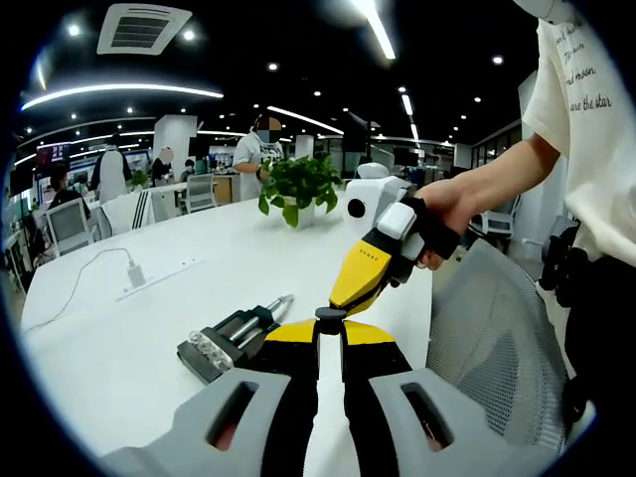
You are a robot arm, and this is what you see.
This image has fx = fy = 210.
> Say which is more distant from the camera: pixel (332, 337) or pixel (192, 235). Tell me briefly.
I'd go with pixel (192, 235).
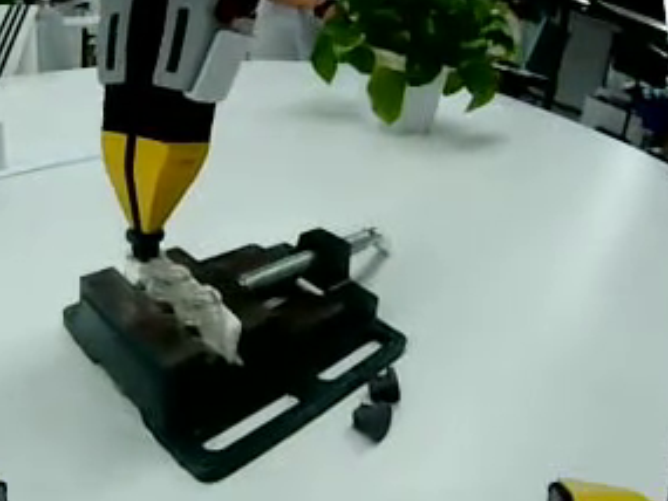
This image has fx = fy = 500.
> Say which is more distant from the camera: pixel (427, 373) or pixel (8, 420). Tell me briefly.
I'd go with pixel (427, 373).
